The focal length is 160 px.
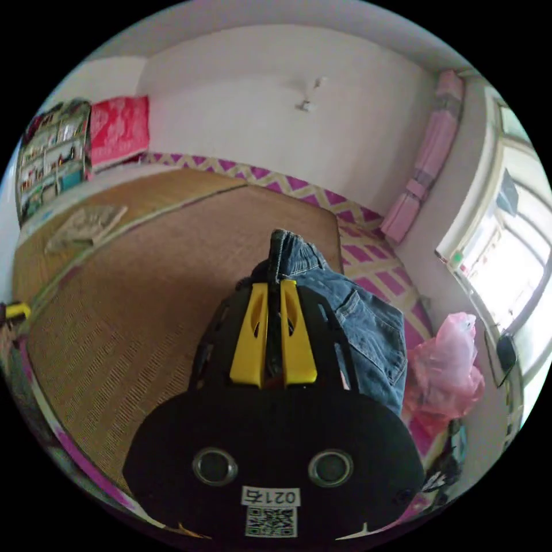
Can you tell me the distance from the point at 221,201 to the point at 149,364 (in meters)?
0.948

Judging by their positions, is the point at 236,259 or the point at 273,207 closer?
the point at 236,259

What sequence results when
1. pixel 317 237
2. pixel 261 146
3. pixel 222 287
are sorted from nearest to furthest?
pixel 222 287
pixel 317 237
pixel 261 146

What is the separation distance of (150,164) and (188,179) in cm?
132.1

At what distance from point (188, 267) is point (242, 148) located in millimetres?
1593

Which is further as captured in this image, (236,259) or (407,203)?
(407,203)

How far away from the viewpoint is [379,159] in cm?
110.2

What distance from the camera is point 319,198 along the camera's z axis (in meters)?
1.462

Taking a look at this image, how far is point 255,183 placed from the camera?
151.3 centimetres

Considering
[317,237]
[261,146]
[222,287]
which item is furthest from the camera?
[261,146]

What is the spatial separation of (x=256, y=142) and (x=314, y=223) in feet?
3.705

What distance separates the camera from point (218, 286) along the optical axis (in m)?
0.453

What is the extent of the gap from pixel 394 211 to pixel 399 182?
1.537 ft

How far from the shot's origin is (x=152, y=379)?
23.1 cm

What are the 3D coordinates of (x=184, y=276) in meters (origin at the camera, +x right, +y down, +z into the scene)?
(-0.274, -0.014, 0.444)

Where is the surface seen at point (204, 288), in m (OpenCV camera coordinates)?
(-0.202, 0.020, 0.435)

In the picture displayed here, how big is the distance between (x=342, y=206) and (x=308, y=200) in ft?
1.130

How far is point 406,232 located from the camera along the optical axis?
1059 mm

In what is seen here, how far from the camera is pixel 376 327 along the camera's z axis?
33.9 cm

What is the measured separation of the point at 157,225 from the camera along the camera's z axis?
585mm

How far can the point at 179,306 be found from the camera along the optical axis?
1.215 ft

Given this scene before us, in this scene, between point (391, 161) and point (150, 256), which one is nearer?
point (150, 256)

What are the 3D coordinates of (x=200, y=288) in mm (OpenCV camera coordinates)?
(-210, 22, 430)
